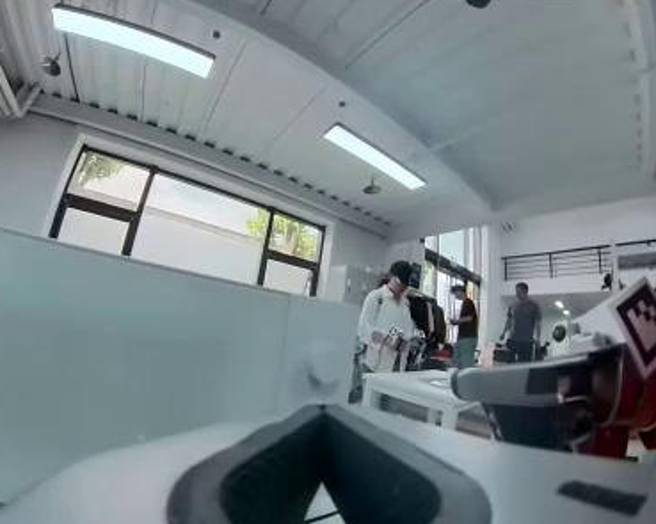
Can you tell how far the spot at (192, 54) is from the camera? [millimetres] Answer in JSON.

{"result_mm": 1372}

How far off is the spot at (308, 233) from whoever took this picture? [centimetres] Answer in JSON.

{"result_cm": 405.6}

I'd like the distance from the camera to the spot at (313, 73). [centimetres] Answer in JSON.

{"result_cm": 170.1}

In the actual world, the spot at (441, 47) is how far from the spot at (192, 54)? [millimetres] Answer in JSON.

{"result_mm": 1652}

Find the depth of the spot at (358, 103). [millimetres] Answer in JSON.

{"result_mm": 1938}

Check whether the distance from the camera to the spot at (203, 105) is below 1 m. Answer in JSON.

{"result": false}

